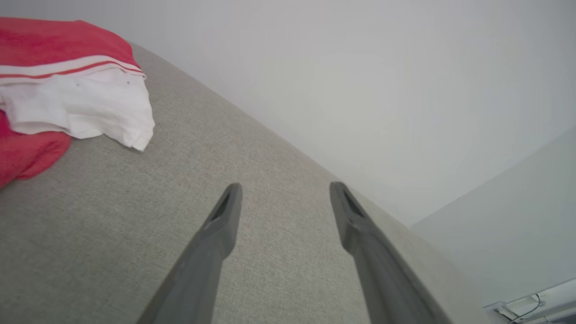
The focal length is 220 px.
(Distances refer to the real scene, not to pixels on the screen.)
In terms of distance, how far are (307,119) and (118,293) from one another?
50.9 centimetres

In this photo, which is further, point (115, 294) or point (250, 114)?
point (250, 114)

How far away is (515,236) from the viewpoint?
2.664ft

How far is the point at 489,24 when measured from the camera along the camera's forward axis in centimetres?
45.0

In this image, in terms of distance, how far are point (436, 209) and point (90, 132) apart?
92.4cm

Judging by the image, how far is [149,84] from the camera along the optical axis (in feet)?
1.022

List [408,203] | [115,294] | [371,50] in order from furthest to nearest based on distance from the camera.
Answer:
[408,203] > [371,50] > [115,294]

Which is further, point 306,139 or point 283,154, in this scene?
point 306,139

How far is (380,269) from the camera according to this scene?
0.199ft

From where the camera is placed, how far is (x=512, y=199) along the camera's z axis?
756 mm

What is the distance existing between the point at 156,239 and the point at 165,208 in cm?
2.9

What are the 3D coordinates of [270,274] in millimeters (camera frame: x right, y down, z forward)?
(-15, 115, 215)

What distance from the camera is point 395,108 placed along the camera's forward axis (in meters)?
0.560

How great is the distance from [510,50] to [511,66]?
42 millimetres

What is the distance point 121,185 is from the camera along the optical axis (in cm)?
19.1

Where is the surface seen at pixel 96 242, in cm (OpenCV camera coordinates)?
(-13.8, 6.3, 15.6)

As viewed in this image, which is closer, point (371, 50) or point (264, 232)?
point (264, 232)

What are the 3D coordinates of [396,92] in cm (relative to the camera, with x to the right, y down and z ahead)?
(27.0, -15.7, 53.8)

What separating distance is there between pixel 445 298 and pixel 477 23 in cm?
55.4

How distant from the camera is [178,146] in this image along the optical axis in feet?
0.845

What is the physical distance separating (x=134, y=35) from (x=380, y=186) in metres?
0.782

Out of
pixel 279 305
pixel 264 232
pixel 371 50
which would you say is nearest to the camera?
pixel 279 305

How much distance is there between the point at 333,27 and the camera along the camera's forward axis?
1.526ft
